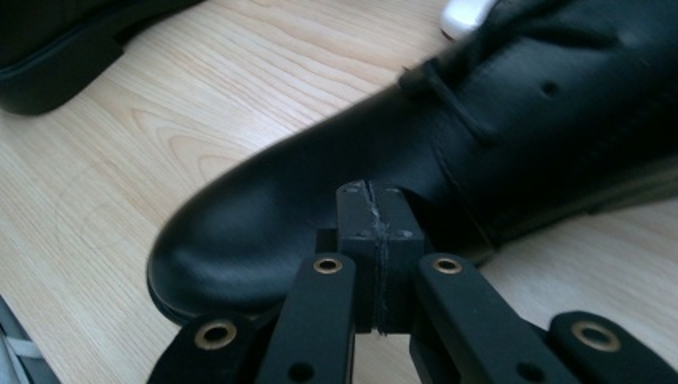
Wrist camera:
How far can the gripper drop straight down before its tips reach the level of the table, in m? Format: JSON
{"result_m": 0.062}
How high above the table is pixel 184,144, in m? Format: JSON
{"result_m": 0.000}
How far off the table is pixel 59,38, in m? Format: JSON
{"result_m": 0.034}
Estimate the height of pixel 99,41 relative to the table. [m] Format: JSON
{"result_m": 0.019}
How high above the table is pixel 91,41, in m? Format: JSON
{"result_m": 0.023}
